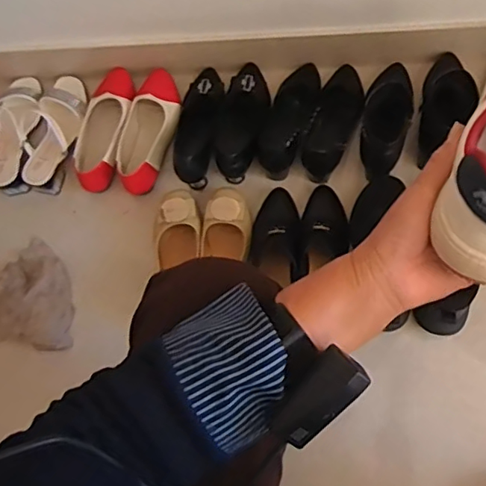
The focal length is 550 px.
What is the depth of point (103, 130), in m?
0.981
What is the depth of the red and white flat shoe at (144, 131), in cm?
100.9
